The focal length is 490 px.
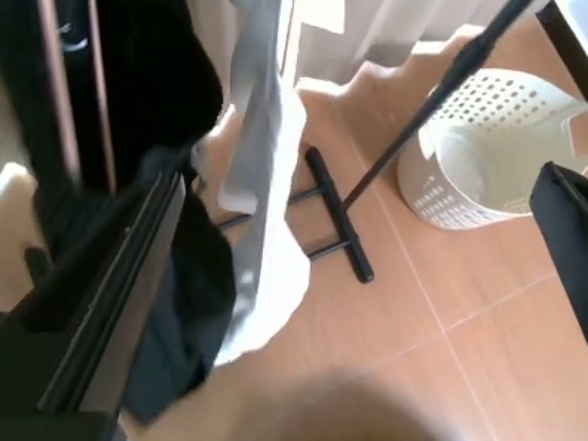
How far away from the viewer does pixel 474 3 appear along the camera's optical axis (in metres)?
1.265

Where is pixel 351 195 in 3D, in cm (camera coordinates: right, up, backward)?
(14.3, 6.4, -118.0)

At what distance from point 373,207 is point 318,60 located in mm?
443

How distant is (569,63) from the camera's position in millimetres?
1528

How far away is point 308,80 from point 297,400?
885 millimetres

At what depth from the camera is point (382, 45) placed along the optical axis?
4.373 ft

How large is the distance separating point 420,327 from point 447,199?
1.212ft

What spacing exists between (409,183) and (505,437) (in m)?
0.714

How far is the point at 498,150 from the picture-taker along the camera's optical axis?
138.7 cm

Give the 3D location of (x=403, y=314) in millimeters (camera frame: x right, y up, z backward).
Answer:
(298, -253, -1292)

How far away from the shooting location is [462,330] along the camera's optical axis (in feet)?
4.251

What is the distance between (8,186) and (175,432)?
752mm

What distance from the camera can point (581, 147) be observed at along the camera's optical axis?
1.187 m

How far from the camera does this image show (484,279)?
134.3cm

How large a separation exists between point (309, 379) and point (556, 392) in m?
0.683

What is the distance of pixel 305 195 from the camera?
1.340 m

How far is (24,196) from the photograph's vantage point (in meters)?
1.248

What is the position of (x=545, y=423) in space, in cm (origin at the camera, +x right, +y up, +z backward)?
(67.4, -54.5, -124.7)
